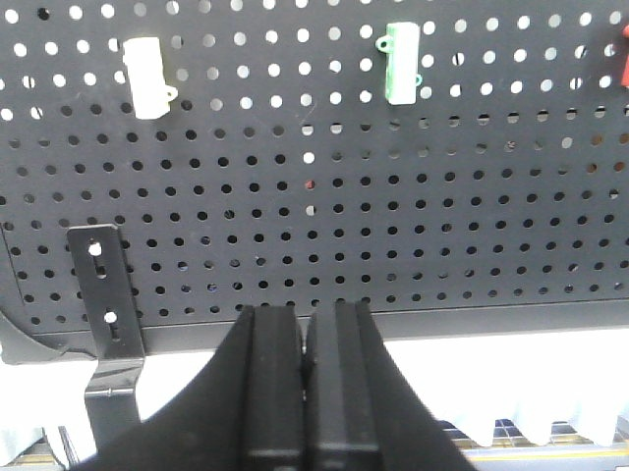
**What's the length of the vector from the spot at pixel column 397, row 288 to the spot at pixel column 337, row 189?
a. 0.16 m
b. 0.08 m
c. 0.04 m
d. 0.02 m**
b.

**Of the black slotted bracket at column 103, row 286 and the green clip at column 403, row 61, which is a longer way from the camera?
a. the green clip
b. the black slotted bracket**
b.

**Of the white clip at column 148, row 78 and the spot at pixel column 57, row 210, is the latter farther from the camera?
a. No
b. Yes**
b.

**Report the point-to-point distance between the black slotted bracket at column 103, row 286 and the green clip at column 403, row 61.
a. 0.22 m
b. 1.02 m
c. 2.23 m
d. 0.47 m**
a.

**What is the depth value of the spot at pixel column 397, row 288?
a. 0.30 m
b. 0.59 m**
a.

